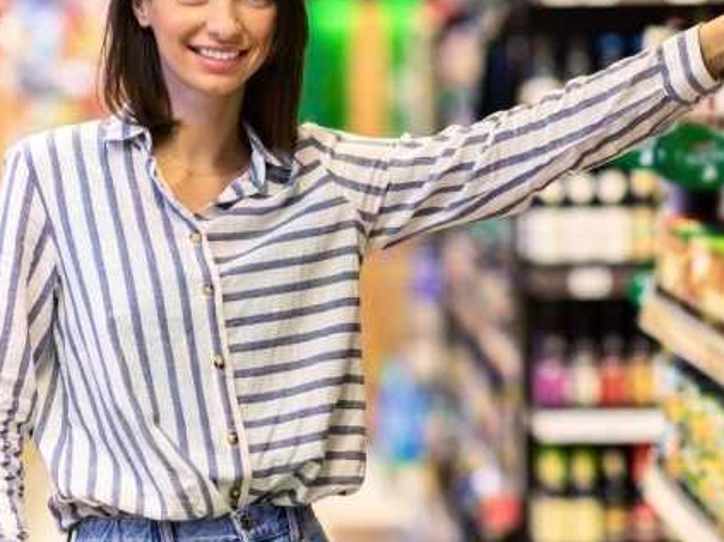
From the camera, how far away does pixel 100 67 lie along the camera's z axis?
7.89ft

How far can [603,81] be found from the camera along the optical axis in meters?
2.32

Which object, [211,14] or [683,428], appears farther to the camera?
[683,428]

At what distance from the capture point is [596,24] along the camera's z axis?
6044 mm

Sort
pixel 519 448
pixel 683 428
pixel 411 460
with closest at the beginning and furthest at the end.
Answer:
pixel 683 428 → pixel 519 448 → pixel 411 460

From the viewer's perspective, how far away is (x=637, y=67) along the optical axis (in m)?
2.30

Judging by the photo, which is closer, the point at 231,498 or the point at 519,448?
the point at 231,498

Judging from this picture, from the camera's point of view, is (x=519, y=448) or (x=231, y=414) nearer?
(x=231, y=414)

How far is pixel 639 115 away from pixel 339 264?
0.39 metres

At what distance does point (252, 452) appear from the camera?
2.20m

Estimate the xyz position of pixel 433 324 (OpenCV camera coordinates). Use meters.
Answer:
(0.37, 0.27, 10.06)

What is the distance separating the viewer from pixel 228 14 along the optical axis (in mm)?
2161

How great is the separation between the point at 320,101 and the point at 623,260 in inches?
283

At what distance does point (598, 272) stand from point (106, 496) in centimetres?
384

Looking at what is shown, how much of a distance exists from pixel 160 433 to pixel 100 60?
1.68ft

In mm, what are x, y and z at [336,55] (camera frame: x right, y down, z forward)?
(-168, -1406, 12839)

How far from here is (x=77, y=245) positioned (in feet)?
7.29

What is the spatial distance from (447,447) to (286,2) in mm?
6405

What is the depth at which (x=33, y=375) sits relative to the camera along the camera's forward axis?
7.39 ft

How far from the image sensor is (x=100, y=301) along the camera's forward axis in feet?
7.27

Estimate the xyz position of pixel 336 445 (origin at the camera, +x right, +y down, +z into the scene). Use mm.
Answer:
(-30, 203, 2279)

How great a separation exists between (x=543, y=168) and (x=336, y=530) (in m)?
6.48

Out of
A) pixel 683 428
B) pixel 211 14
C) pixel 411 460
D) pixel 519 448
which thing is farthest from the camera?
pixel 411 460
